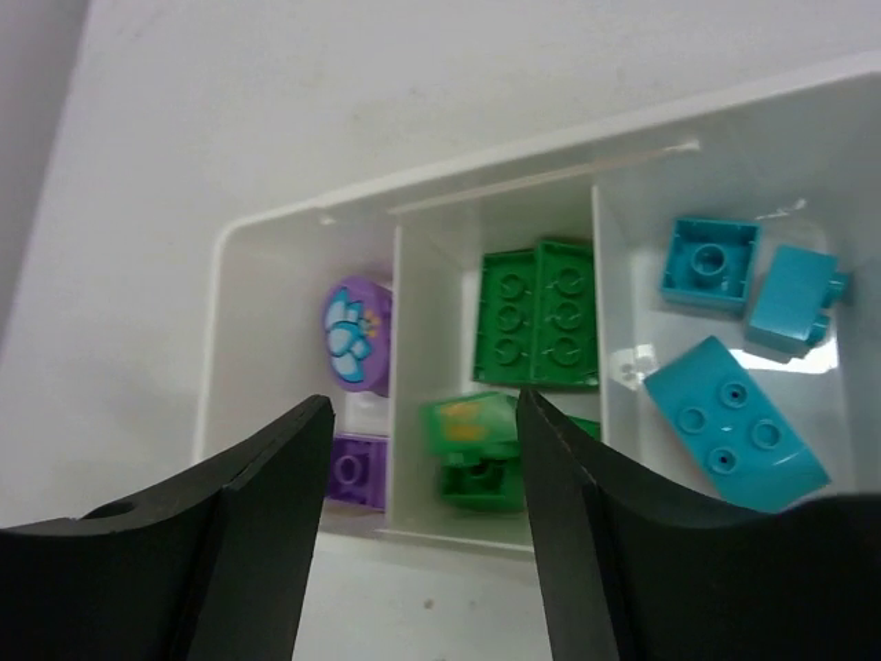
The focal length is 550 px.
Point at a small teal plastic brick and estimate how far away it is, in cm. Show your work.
Pixel: (760, 467)
Edge pixels: (695, 461), (771, 405)
Size in pixels = √((771 - 695)² + (461 - 405)²) = 94 px
Actual size ≈ 3.0 cm
Depth = focal length · actual size / size in pixels = 550 · 3.0 / 94 = 17.6 cm
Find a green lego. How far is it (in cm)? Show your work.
Pixel: (503, 347)
Edge pixels: (500, 383), (510, 253)
Size in pixels = √((510 - 500)² + (383 - 253)²) = 130 px
Actual size ≈ 6.3 cm
Depth = focal length · actual size / size in pixels = 550 · 6.3 / 130 = 26.7 cm
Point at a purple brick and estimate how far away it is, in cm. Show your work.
Pixel: (355, 481)
Edge pixels: (355, 503), (361, 436)
Size in pixels = √((361 - 355)² + (503 - 436)²) = 67 px
Actual size ≈ 3.1 cm
Depth = focal length · actual size / size in pixels = 550 · 3.1 / 67 = 25.4 cm
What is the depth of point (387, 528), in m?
0.207
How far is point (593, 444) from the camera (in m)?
0.103
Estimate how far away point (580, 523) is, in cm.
8.1
